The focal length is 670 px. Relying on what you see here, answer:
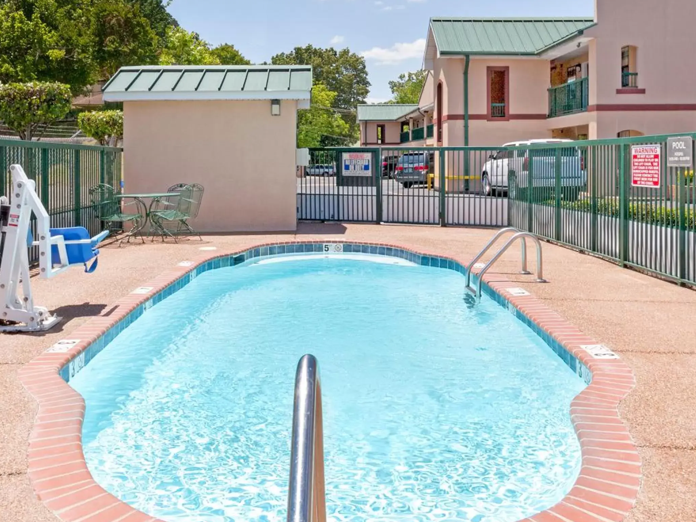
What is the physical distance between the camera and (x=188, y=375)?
576 centimetres

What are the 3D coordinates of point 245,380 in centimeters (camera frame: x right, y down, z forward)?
(-86, 100, 567)

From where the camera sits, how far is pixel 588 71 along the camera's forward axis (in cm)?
2251

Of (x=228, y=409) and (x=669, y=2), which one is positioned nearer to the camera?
(x=228, y=409)

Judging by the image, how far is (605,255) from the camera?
10.4 meters

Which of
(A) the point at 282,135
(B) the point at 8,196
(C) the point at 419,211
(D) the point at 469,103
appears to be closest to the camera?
(B) the point at 8,196

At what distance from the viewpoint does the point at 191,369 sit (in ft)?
19.4

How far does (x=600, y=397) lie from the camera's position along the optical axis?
4.20 m

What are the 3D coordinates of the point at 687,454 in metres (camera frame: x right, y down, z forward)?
(1.69, 0.96, 3.42)

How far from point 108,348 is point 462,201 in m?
12.1

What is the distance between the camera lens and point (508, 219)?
15311mm

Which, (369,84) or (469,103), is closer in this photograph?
(469,103)

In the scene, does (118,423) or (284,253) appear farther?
(284,253)

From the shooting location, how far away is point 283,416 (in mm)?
4902

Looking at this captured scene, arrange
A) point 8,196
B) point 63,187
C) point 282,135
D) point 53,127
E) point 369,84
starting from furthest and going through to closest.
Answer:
point 369,84, point 53,127, point 282,135, point 63,187, point 8,196

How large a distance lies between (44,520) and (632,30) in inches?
913

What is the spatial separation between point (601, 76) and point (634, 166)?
46.8ft

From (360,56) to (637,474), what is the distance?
79.4 metres

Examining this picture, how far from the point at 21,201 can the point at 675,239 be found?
7284 mm

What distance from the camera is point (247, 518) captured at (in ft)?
11.6

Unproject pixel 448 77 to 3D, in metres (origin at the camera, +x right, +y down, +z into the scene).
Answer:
(3.86, -7.08, 25.78)

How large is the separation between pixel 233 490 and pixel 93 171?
11.1m

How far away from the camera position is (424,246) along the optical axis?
12.2 meters
